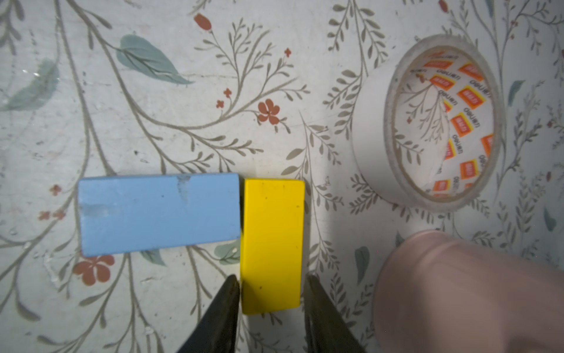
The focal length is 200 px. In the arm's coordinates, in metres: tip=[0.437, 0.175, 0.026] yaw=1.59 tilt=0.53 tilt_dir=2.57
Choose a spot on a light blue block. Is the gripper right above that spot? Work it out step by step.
Light blue block: pixel (159, 213)
Where the gripper would land: (273, 284)
Gap right in the image ≈ -0.049 m
Gap up in the image ≈ 0.035 m
Image right, in the arm's axes = (cos(yaw), sin(yaw)) = (cos(1.59), sin(1.59)) = (-0.019, 1.000)
Image up, in the arm's axes = (-sin(yaw), cos(yaw)) = (-1.000, -0.019)
Move = gap right × image right + gap up × image up = -0.049 × (-0.019, 1.000) + 0.035 × (-1.000, -0.019) = (-0.034, -0.050) m
Target = tip + move = (0.437, 0.175) + (-0.034, -0.050) = (0.403, 0.125) m
Distance to move = √((-0.034)² + (-0.050)²) = 0.060 m
Lined up (within 0.02 m)? 0.060 ≥ 0.02, so no
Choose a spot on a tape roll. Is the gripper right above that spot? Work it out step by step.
Tape roll: pixel (427, 121)
Where the gripper would land: (273, 284)
Gap right in the image ≈ 0.117 m
Gap up in the image ≈ 0.084 m
Image right, in the arm's axes = (cos(yaw), sin(yaw)) = (cos(1.59), sin(1.59)) = (-0.019, 1.000)
Image up, in the arm's axes = (-sin(yaw), cos(yaw)) = (-1.000, -0.019)
Move = gap right × image right + gap up × image up = 0.117 × (-0.019, 1.000) + 0.084 × (-1.000, -0.019) = (-0.086, 0.115) m
Target = tip + move = (0.437, 0.175) + (-0.086, 0.115) = (0.351, 0.290) m
Distance to move = √((-0.086)² + 0.115²) = 0.144 m
Lined up (within 0.02 m)? 0.144 ≥ 0.02, so no
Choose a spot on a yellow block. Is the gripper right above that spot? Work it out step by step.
Yellow block: pixel (273, 244)
Where the gripper would land: (273, 284)
Gap right in the image ≈ 0.000 m
Gap up in the image ≈ 0.019 m
Image right, in the arm's axes = (cos(yaw), sin(yaw)) = (cos(1.59), sin(1.59)) = (-0.019, 1.000)
Image up, in the arm's axes = (-sin(yaw), cos(yaw)) = (-1.000, -0.019)
Move = gap right × image right + gap up × image up = 0.000 × (-0.019, 1.000) + 0.019 × (-1.000, -0.019) = (-0.019, 0.000) m
Target = tip + move = (0.437, 0.175) + (-0.019, 0.000) = (0.418, 0.175) m
Distance to move = √((-0.019)² + 0.000²) = 0.019 m
Lined up (within 0.02 m)? 0.019 < 0.02, so yes
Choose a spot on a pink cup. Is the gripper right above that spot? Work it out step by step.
Pink cup: pixel (458, 290)
Where the gripper would land: (273, 284)
Gap right in the image ≈ 0.088 m
Gap up in the image ≈ -0.003 m
Image right, in the arm's axes = (cos(yaw), sin(yaw)) = (cos(1.59), sin(1.59)) = (-0.019, 1.000)
Image up, in the arm's axes = (-sin(yaw), cos(yaw)) = (-1.000, -0.019)
Move = gap right × image right + gap up × image up = 0.088 × (-0.019, 1.000) + (-0.003) × (-1.000, -0.019) = (0.001, 0.088) m
Target = tip + move = (0.437, 0.175) + (0.001, 0.088) = (0.438, 0.263) m
Distance to move = √(0.001² + 0.088²) = 0.088 m
Lined up (within 0.02 m)? 0.088 ≥ 0.02, so no
